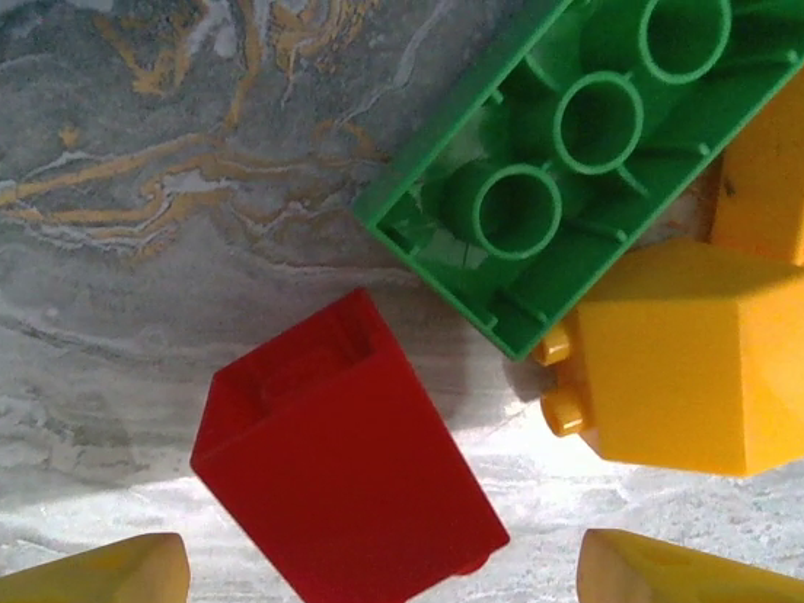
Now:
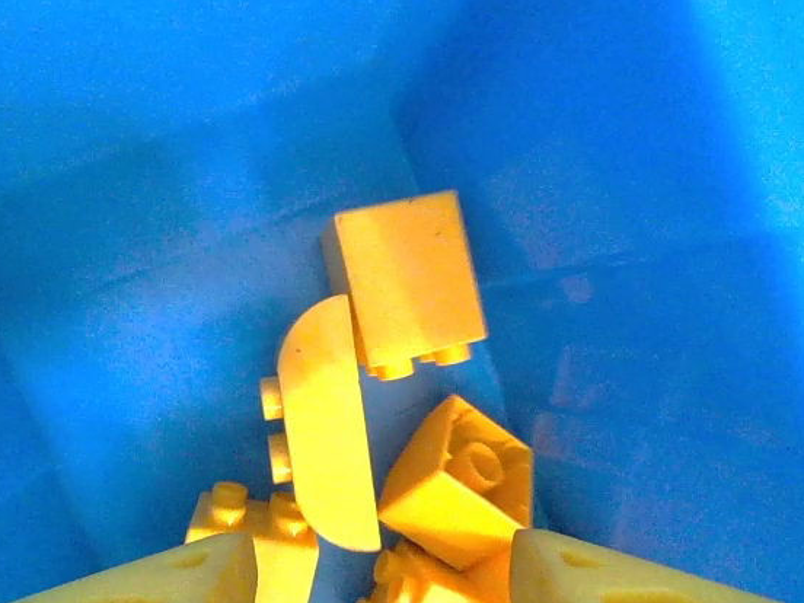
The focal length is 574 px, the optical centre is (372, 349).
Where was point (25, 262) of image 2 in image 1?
out of view
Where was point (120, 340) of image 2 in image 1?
out of view
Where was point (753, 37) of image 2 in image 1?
out of view
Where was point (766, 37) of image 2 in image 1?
out of view
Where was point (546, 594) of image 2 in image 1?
on the gripper
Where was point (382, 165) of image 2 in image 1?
out of view
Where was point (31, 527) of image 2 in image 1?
out of view
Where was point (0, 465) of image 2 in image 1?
out of view
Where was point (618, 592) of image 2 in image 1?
on the gripper
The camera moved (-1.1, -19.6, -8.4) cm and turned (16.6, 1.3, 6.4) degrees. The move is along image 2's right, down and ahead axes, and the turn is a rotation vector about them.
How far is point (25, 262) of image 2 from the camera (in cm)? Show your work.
In image 1: out of view, so can't triangulate
Estimated depth ≈ 15.2 cm
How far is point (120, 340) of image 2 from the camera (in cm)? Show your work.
In image 1: out of view, so can't triangulate
Estimated depth ≈ 15.8 cm
